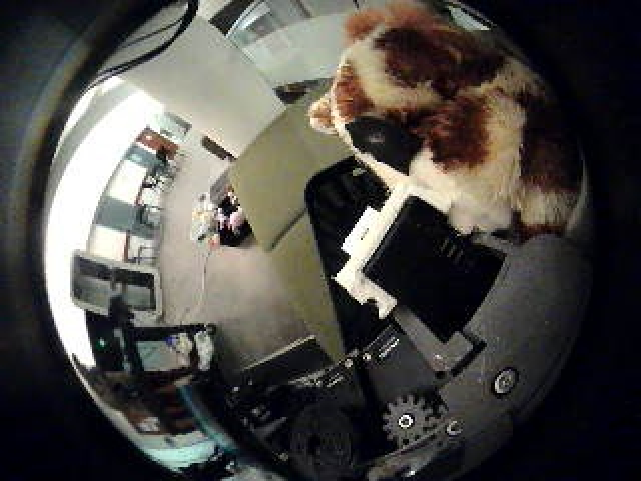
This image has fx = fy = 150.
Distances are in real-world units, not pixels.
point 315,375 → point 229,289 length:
108.1 centimetres
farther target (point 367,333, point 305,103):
Point 305,103
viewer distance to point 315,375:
41.9 centimetres
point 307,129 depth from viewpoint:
53.1 centimetres
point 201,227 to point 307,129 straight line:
138.0 centimetres
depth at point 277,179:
52.5 centimetres
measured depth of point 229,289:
117.6 centimetres
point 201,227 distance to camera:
127.0 centimetres
